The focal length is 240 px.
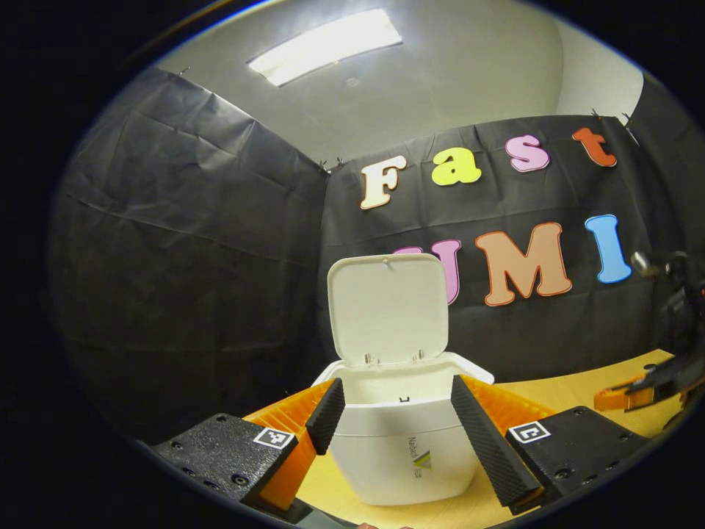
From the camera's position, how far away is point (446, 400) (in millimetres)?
172

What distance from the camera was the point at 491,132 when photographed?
0.74 meters

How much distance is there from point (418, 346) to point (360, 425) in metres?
0.20

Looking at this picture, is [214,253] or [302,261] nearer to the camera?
[214,253]

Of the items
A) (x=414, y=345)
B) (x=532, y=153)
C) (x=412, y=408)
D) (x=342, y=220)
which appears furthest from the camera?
(x=342, y=220)

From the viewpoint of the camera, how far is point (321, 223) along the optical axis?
116.4cm

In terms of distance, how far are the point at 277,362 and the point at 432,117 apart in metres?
1.99

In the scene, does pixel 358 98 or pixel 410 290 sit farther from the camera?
pixel 358 98

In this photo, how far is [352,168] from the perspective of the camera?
1.14 metres

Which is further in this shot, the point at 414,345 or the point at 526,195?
the point at 526,195

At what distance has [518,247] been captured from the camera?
2.149 ft

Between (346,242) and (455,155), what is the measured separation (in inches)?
26.73

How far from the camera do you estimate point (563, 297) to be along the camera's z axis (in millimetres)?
532

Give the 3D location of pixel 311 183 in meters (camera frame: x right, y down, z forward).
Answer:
(-0.217, -0.458, 1.096)

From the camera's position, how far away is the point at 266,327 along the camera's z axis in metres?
0.79

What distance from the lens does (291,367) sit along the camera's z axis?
0.86 metres

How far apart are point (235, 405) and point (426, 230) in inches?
40.75

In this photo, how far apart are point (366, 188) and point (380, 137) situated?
3.129 ft

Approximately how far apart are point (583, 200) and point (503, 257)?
16.82 inches

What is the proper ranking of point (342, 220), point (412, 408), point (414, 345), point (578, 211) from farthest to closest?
point (342, 220)
point (578, 211)
point (414, 345)
point (412, 408)

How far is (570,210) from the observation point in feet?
1.74

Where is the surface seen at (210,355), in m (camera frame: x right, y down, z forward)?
(-0.447, 0.304, 0.562)

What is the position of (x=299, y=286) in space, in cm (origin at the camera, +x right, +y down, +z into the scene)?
(-23.0, 10.9, 98.8)
